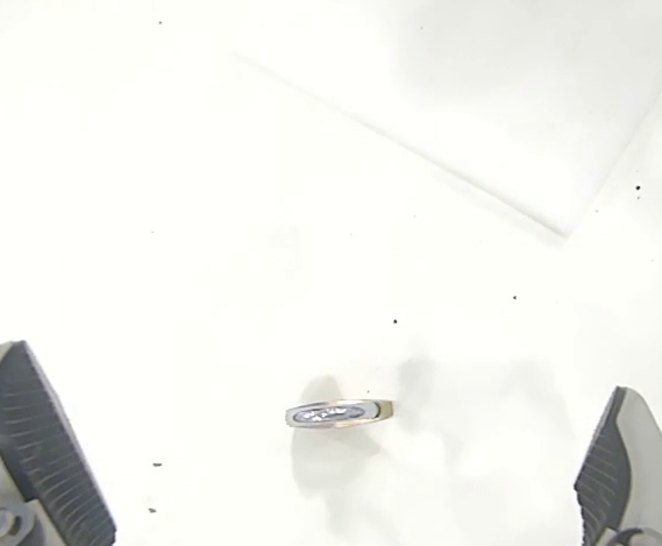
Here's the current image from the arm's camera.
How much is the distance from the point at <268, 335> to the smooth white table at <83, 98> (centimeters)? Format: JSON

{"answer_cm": 17.8}

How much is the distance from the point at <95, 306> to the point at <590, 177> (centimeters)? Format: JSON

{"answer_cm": 26.3}

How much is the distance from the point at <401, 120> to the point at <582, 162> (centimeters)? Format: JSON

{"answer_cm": 9.0}

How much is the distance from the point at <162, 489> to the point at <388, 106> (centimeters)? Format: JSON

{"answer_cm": 23.0}

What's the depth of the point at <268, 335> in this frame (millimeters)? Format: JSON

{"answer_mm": 285}

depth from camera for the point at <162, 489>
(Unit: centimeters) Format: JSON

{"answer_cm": 28.0}

